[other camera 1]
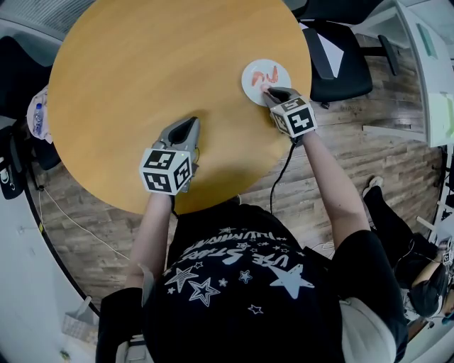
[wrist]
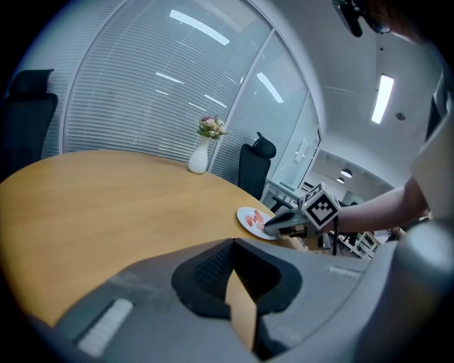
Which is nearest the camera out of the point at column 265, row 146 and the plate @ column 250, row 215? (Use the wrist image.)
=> Between the point at column 265, row 146 and the plate @ column 250, row 215, the one that comes first in depth is the plate @ column 250, row 215.
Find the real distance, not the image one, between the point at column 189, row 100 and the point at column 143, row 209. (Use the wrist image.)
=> As the crow flies, the point at column 189, row 100 to the point at column 143, row 209 is 67.2cm.
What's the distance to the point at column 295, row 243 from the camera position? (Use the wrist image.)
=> Measured from the camera, the point at column 295, row 243 is 28.2cm away.
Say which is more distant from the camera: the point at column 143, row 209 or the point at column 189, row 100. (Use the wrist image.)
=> Comparing the point at column 189, row 100 and the point at column 143, row 209, the more distant object is the point at column 189, row 100.
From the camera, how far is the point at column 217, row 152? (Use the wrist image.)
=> The z-distance from the camera to the point at column 217, row 152 is 82.4cm.
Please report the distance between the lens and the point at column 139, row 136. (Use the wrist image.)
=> The camera sees the point at column 139, row 136 at a depth of 48.4cm.
